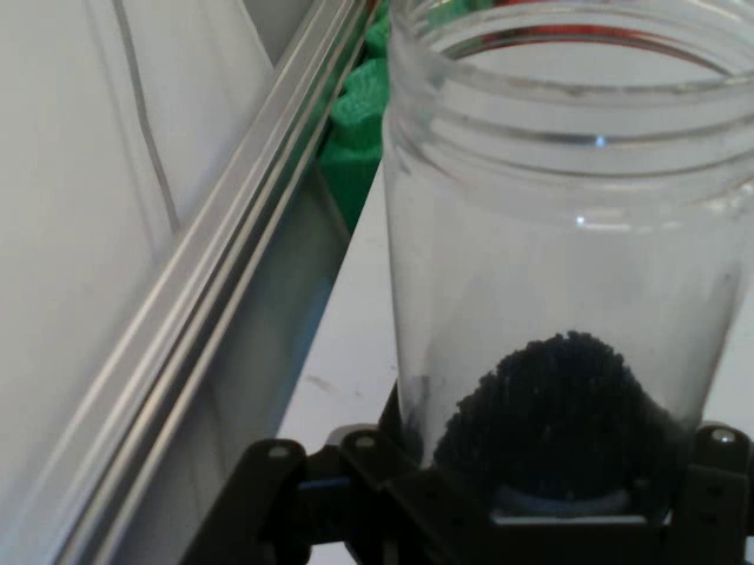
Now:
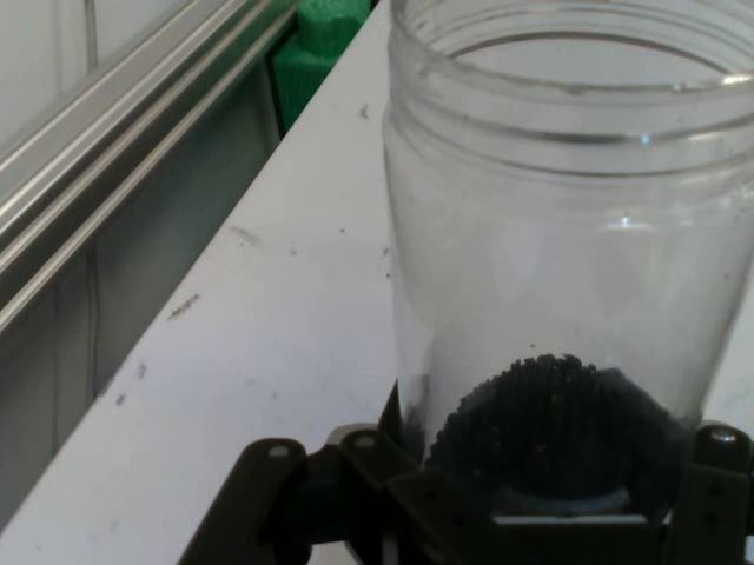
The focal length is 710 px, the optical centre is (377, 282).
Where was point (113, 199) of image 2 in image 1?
[212, 339]
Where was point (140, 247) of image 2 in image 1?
[239, 348]
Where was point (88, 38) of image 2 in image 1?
[167, 201]
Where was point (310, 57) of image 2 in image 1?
[349, 152]
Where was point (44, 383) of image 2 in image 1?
[186, 482]
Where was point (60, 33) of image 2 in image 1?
[144, 205]
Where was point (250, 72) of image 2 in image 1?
[300, 182]
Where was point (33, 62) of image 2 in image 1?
[129, 238]
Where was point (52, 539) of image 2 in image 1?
out of view
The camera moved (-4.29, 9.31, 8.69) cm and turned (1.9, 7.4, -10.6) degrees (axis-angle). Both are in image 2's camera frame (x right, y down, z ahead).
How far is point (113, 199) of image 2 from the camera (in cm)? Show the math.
In image 1: (212, 339)
Lens distortion: small
With the camera's turn undone = (212, 339) rotated by (-1.9, -7.4, 10.6) degrees = (101, 324)
Shift in y = 324 - 199 = 125 px
Pixels from centre = 324 - 282 = 42 px
Depth = (focal length * move down - pixels from centre * move ahead) / shift = (710 * 9.31 - 42 * 8.69) / 125 = (6610.1 - 364.98) / 125 = 6245.12 / 125 = 50.0 cm
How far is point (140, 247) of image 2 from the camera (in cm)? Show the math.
In image 1: (239, 348)
Lens distortion: small
With the camera's turn undone = (239, 348) rotated by (-1.9, -7.4, 10.6) degrees = (128, 338)
Shift in y = 338 - 247 = 91 px
Pixels from centre = 338 - 282 = 56 px
Depth = (focal length * move down - pixels from centre * move ahead) / shift = (710 * 9.31 - 56 * 8.69) / 91 = (6610.1 - 486.64) / 91 = 6123.46 / 91 = 67.3 cm
